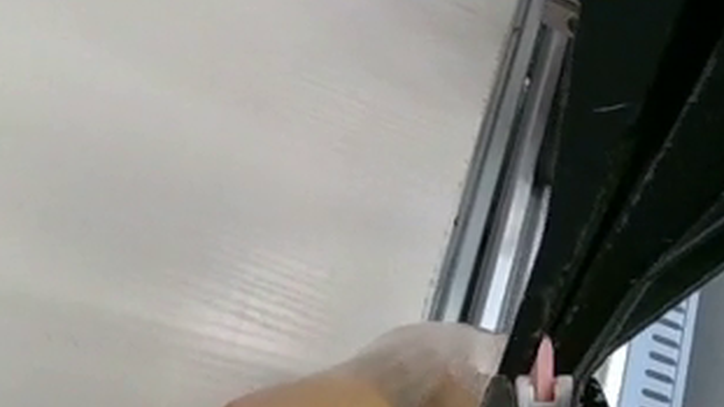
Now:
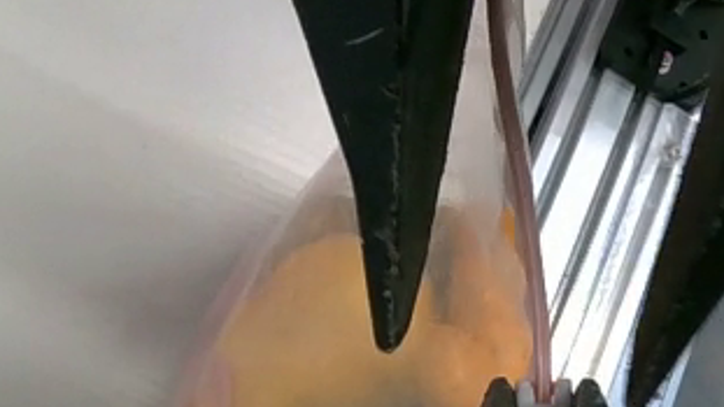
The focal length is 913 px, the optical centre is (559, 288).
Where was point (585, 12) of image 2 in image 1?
[517, 132]
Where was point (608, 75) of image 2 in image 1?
[549, 192]
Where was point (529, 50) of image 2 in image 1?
[466, 178]
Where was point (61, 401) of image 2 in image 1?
out of view
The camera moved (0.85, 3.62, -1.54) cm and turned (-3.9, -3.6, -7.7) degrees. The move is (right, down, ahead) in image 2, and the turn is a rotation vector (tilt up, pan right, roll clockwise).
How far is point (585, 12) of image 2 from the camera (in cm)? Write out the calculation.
Same point in image 1: (517, 132)
Lens distortion: small
Corrected for the turn = (517, 132) rotated by (3.9, 3.6, 7.7) degrees = (600, 67)
Shift in y = 67 − 12 = 55 px
Pixels from centre = 67 − 288 = -221 px
Depth = (focal length × move down − pixels from centre × move ahead) / shift = (913 × 3.62 − (-221) × (-1.54)) / 55 = (3305.06 − 340.34) / 55 = 2964.72 / 55 = 53.9 cm
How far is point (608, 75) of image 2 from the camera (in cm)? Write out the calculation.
Same point in image 1: (549, 192)
Lens distortion: small
Corrected for the turn = (549, 192) rotated by (3.9, 3.6, 7.7) degrees = (624, 132)
Shift in y = 132 − 75 = 57 px
Pixels from centre = 132 − 288 = -156 px
Depth = (focal length × move down − pixels from centre × move ahead) / shift = (913 × 3.62 − (-156) × (-1.54)) / 57 = (3305.06 − 240.24) / 57 = 3064.82 / 57 = 53.8 cm
